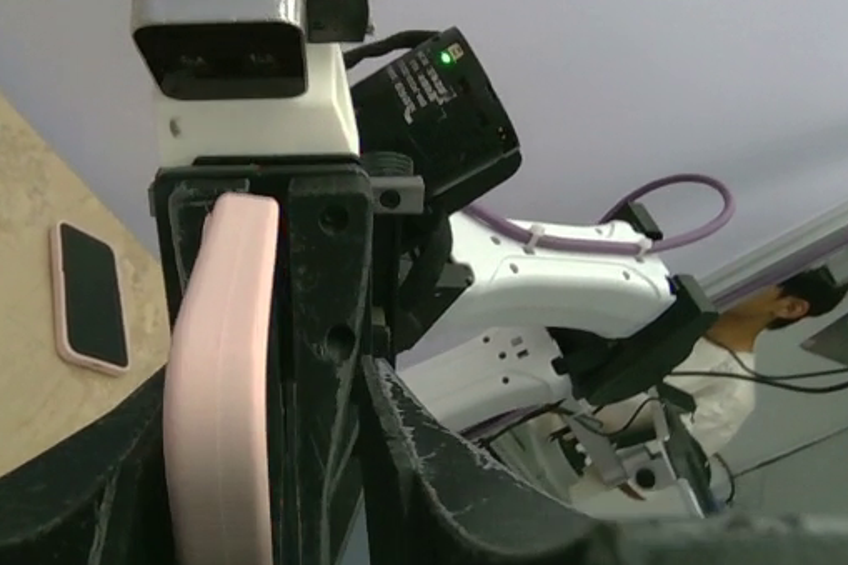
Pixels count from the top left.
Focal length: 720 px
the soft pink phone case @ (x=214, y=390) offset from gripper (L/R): 0.6 cm left.
